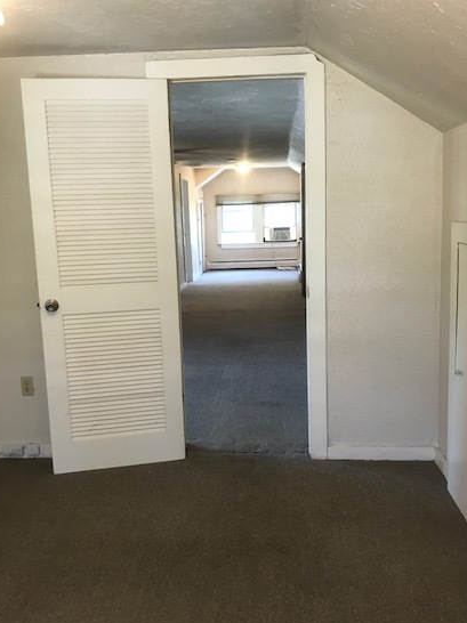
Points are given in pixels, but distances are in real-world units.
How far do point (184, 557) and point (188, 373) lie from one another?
8.09ft

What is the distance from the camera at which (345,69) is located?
270 cm

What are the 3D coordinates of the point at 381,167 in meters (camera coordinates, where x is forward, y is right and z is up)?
(2.79, 0.72, 0.70)

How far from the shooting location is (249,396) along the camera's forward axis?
4.04 metres

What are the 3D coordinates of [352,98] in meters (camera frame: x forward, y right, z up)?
(2.76, 0.57, 1.02)

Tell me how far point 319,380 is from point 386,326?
44 centimetres

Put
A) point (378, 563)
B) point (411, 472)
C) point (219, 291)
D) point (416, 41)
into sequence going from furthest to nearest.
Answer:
point (219, 291)
point (411, 472)
point (378, 563)
point (416, 41)

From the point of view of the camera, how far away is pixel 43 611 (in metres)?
1.94

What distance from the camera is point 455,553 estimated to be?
7.11 feet

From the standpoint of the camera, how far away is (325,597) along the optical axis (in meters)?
1.96

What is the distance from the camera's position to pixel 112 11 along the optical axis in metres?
2.16

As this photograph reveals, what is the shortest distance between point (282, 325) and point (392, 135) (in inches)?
146

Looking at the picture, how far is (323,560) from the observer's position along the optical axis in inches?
85.3

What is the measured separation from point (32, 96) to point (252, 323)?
416cm

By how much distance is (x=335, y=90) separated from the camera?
2.75 m

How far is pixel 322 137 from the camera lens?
278cm

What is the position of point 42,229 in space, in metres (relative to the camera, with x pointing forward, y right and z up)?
(2.80, -0.92, 0.39)

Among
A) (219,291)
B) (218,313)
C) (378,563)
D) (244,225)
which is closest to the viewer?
(378,563)

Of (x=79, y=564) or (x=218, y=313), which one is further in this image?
(x=218, y=313)

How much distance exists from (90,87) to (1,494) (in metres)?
1.98

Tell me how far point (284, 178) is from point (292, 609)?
11.5 metres

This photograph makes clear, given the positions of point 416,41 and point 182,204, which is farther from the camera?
point 182,204

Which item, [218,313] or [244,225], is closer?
[218,313]
